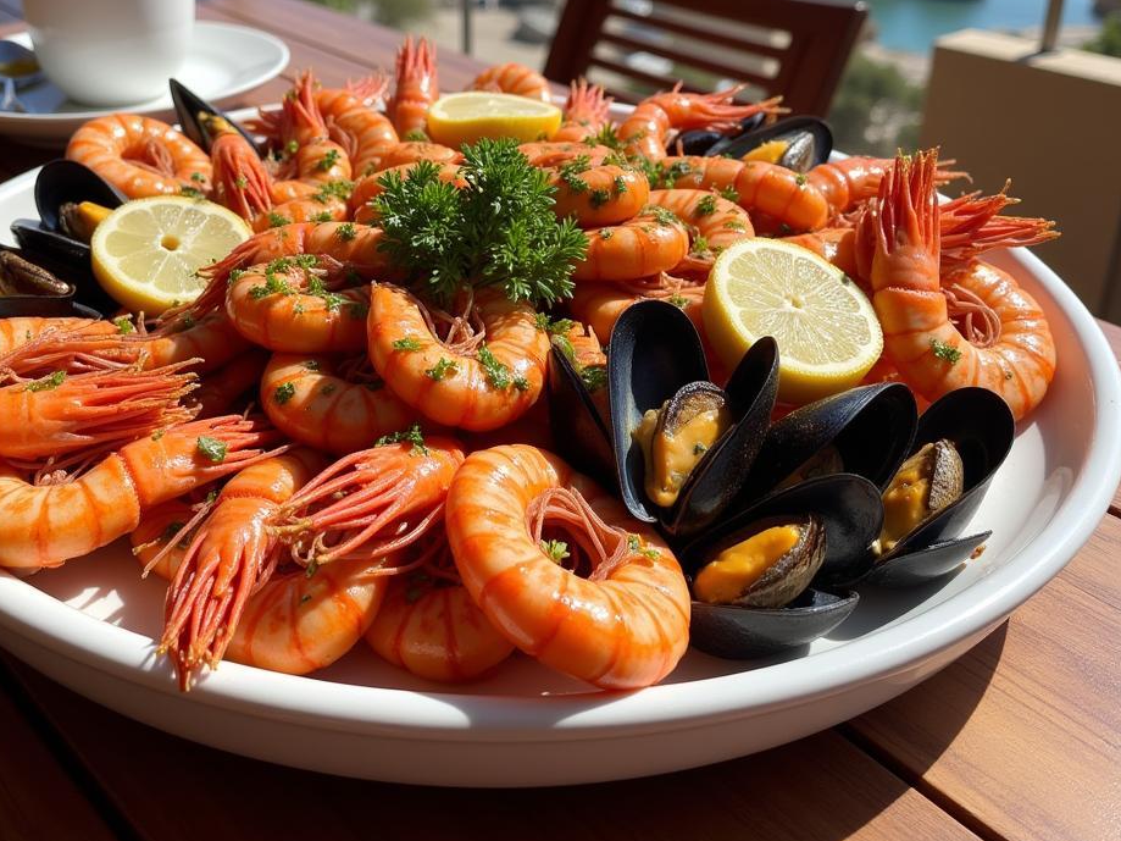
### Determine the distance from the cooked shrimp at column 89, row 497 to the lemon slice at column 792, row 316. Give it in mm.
212 mm

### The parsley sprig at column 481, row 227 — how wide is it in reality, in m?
0.066 m

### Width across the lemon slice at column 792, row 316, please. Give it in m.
0.057 m

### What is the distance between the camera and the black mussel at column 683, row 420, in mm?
414 mm

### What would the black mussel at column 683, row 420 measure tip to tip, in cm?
6.4 cm

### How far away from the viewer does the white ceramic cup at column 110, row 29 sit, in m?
0.693 m

